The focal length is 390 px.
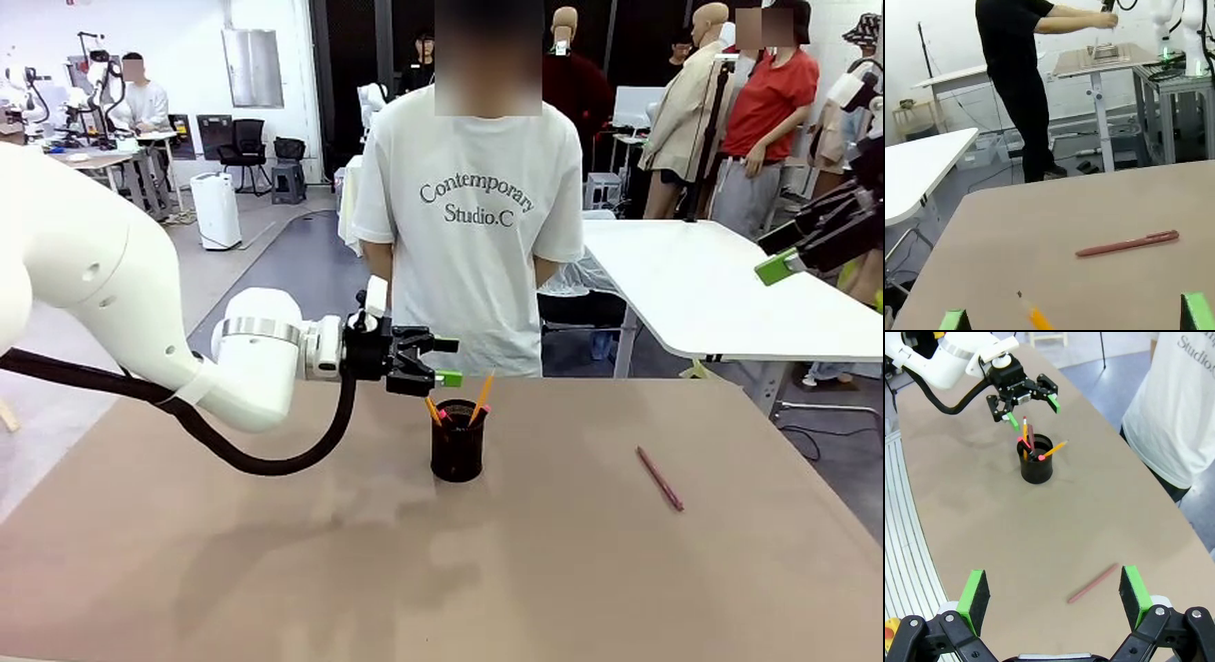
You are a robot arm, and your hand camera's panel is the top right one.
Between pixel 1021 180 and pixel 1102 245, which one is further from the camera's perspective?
pixel 1021 180

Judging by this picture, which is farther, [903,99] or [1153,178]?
[903,99]

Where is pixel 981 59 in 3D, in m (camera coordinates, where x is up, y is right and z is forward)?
(1.104, -0.713, 3.875)

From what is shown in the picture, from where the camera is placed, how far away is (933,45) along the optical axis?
12.521 feet

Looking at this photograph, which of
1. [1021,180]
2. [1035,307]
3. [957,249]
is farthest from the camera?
[1021,180]

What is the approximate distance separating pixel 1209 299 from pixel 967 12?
385.9 cm

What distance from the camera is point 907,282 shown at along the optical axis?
2067 mm

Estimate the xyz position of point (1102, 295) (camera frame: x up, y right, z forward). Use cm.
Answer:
(-14.8, 6.0, 41.9)

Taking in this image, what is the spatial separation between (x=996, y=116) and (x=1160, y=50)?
1.919 m

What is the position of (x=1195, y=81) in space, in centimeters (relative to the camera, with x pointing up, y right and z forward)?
(48.5, 80.9, 204.3)

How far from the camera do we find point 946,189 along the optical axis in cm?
330.1

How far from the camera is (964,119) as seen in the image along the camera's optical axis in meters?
4.062

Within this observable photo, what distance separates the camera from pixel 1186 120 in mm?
2807

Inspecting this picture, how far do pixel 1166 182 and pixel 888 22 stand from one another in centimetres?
395.5

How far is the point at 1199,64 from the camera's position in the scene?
2.059 metres

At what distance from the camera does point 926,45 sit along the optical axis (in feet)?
12.532

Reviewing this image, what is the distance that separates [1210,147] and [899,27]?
3.283 meters

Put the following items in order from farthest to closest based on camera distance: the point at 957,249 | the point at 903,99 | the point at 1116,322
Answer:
the point at 903,99
the point at 957,249
the point at 1116,322

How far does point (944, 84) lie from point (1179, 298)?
10.696 ft

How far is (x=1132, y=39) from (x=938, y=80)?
1.898 m

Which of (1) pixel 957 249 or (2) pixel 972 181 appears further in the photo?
(2) pixel 972 181

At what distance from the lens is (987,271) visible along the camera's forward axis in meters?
0.504

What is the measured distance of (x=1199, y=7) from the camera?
1.912 metres
